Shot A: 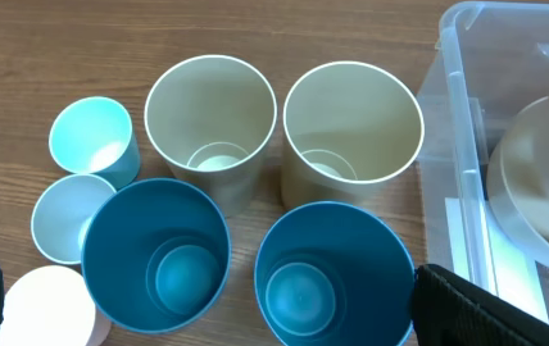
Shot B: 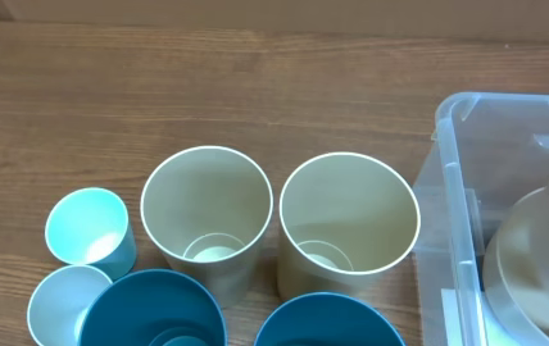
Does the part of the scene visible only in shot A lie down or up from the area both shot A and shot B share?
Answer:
down
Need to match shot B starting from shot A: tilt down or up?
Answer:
up
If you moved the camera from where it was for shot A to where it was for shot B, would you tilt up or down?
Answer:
up
